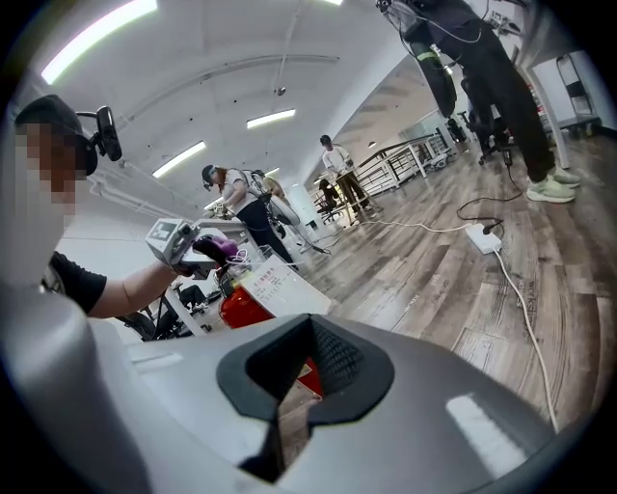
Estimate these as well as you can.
Let me know the depth of the extinguisher at pixel column 241, row 307. In feet, please. -> 0.6
How much distance separates the camera from point column 415, row 334? In feet, please. -> 1.1
How far are the extinguisher at pixel column 241, row 307 and point column 415, row 334 from each other? In feet, please. -> 1.6
